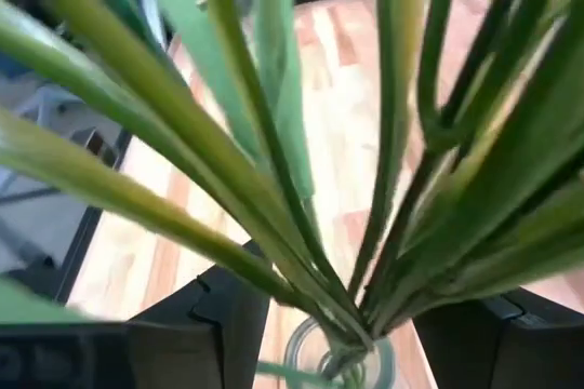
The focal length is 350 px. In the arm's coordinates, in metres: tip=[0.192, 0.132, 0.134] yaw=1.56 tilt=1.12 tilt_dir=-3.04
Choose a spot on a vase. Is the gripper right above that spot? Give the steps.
Vase: at (307, 350)
Spot straight below the gripper: (381, 386)
Offset right in the image ≈ -0.047 m
Offset up in the image ≈ 0.023 m
Image right, in the arm's axes = (cos(yaw), sin(yaw)) = (cos(1.56), sin(1.56)) = (0.011, 1.000)
Image up, in the arm's axes = (-sin(yaw), cos(yaw)) = (-1.000, 0.011)
Move = offset right × image right + offset up × image up = -0.047 × (0.011, 1.000) + 0.023 × (-1.000, 0.011) = (-0.024, -0.047) m
New position = tip + move = (0.192, 0.132) + (-0.024, -0.047) = (0.168, 0.085) m
Length of the move = √((-0.024)² + (-0.047)²) = 0.053 m
Lined up (within 0.02 m)? 0.053 ≥ 0.02, so no
